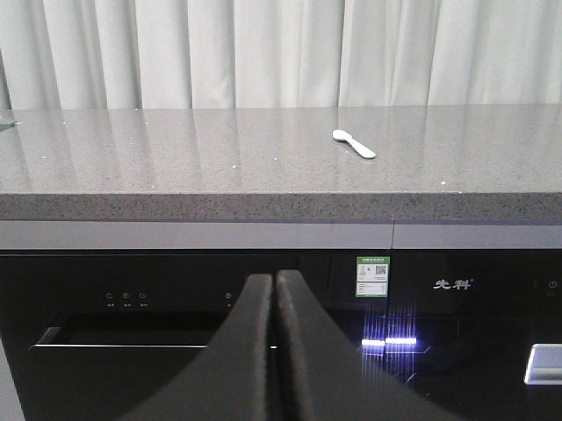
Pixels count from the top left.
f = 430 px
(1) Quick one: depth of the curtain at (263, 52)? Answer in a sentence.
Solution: The camera is separated from the curtain at (263, 52) by 1.118 metres.
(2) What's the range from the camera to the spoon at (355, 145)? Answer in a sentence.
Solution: Measured from the camera, the spoon at (355, 145) is 0.741 metres away.
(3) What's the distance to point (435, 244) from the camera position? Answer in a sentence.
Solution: In camera coordinates, point (435, 244) has a depth of 0.591 metres.
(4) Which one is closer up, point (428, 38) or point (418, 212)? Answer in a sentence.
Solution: Out of point (428, 38) and point (418, 212), closest to the camera is point (418, 212).
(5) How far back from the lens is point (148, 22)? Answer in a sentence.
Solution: Point (148, 22) lies at roughly 1.101 metres from the camera.
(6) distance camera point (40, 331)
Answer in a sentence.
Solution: From the lens, point (40, 331) is about 0.664 metres away.
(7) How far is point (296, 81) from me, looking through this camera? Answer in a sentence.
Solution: The estimated depth of point (296, 81) from the camera is 1.141 metres.
